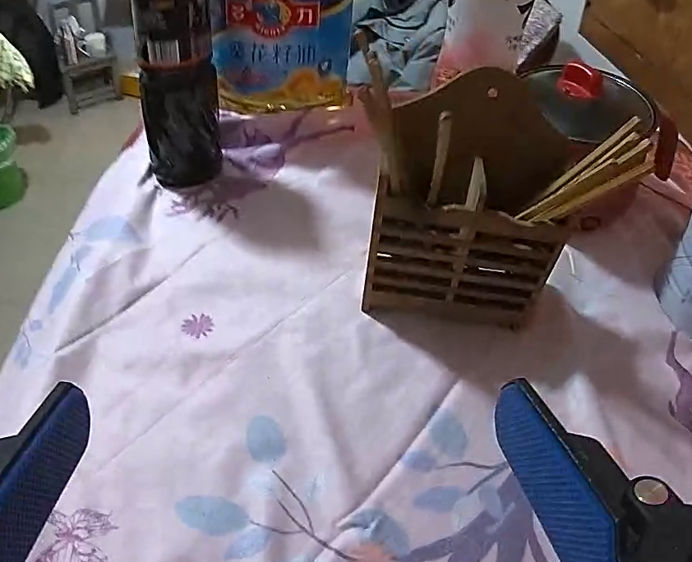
Q: What's the range from the camera to the spot at column 629, row 376 (inches)? Answer in JSON.
A: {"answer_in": 15.7}
Q: What's the range from the camera to the spot at column 182, row 10 (inches)? Answer in JSON.
A: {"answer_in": 15.1}
Q: What's the range from the camera to the spot at column 169, row 140 (inches)? Answer in JSON.
A: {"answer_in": 18.7}
Q: What's the range from the camera to the spot at column 339, row 6 (inches)? Answer in JSON.
A: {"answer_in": 18.8}
Q: What's the range from the camera to the spot at column 389, row 443 (inches)? Answer in JSON.
A: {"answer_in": 13.6}
